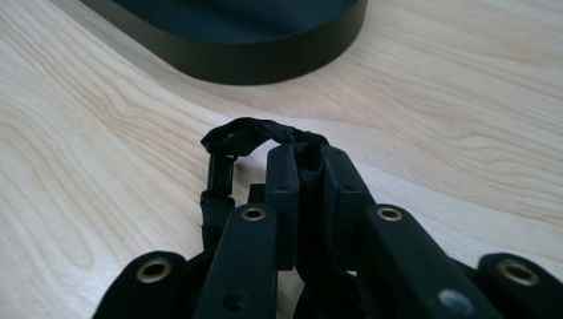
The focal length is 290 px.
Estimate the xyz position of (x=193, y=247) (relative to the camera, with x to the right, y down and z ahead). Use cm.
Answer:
(-3.4, 3.4, 11.2)

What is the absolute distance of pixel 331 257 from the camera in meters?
0.083

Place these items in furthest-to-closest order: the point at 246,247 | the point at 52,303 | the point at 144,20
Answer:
the point at 144,20 > the point at 52,303 > the point at 246,247

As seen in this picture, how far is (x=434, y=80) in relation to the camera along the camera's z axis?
0.163m

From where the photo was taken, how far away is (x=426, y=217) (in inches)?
4.91

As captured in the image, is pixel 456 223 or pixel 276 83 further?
pixel 276 83

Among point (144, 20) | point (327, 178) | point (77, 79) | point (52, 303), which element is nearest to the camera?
point (327, 178)

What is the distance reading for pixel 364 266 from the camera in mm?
75

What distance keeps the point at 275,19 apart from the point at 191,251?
157 millimetres

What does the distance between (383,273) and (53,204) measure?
0.488 ft

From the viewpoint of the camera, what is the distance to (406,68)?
16.8 centimetres

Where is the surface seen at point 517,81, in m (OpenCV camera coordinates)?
(0.132, -0.043, 0.160)

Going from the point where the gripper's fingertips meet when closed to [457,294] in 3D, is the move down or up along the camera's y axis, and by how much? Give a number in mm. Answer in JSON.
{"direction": "down", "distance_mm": 16}

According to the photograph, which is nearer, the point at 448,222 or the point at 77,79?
the point at 448,222

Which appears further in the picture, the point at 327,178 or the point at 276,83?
the point at 276,83

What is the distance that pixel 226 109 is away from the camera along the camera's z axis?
0.521 feet

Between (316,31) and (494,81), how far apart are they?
106 millimetres

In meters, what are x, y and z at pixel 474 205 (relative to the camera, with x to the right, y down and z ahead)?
(0.085, 0.020, 0.126)

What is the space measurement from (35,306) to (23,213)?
0.045 meters

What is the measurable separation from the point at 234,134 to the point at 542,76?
0.575 feet

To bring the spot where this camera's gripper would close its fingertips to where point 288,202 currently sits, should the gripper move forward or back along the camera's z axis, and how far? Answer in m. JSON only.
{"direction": "back", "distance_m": 0.035}

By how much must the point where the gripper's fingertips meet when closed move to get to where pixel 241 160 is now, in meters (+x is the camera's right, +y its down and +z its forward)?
(-0.027, -0.006, 0.021)

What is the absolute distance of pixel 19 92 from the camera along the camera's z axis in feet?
0.566

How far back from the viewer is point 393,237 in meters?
0.063

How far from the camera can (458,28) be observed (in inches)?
7.24

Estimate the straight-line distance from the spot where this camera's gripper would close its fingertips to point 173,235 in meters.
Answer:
0.063
